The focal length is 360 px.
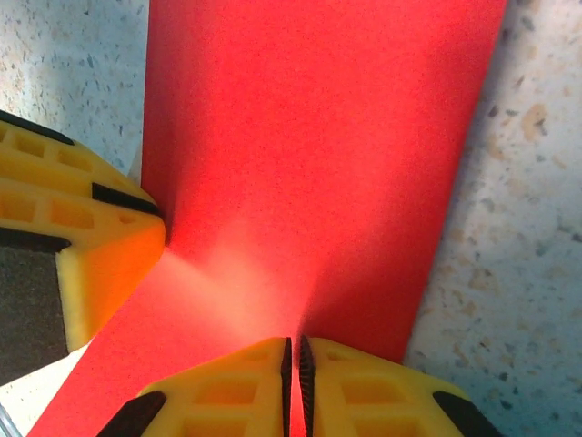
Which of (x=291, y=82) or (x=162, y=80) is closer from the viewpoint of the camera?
(x=291, y=82)

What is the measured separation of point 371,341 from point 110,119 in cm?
11.5

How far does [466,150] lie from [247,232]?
0.058 meters

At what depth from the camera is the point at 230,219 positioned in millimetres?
102

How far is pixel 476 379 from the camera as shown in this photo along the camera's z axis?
2.80 inches

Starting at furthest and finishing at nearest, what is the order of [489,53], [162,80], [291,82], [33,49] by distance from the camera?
[33,49] → [162,80] → [291,82] → [489,53]

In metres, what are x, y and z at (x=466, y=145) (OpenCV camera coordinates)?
(0.032, -0.014, 0.066)

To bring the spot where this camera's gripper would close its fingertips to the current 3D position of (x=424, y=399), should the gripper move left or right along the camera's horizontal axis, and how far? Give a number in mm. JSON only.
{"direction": "right", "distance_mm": 21}

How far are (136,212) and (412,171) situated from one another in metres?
0.080

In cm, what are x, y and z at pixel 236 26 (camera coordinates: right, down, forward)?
(-1.4, -5.0, 9.1)

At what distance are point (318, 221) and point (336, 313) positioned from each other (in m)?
0.023

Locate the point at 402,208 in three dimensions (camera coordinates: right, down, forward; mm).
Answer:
(23, -3, 74)

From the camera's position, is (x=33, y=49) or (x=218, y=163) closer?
(x=218, y=163)

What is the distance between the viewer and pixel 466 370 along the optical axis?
7.2cm

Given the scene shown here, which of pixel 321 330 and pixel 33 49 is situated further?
pixel 33 49

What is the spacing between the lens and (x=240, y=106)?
0.094 meters

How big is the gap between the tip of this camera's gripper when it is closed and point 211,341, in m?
0.035

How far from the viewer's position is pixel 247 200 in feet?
0.320

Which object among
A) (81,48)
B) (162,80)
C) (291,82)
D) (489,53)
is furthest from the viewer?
(81,48)

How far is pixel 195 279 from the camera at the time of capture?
4.48 inches

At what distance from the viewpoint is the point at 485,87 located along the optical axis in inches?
2.46

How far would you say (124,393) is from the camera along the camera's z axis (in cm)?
14.6

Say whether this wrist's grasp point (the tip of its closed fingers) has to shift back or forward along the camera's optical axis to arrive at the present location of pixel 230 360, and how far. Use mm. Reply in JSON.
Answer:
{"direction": "back", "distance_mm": 18}

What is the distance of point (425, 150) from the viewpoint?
7.0 centimetres

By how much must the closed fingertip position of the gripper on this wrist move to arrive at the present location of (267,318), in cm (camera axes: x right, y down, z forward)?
(-0.8, -0.8, 0.6)

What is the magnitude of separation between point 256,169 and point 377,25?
44mm
